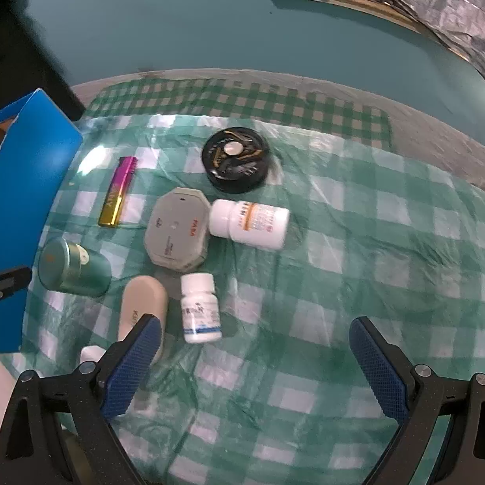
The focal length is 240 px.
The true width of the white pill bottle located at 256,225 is 3cm.
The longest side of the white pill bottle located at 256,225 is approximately 6cm.
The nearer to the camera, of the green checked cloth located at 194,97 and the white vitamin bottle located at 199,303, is the white vitamin bottle.
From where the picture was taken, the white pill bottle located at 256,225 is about 17cm away.
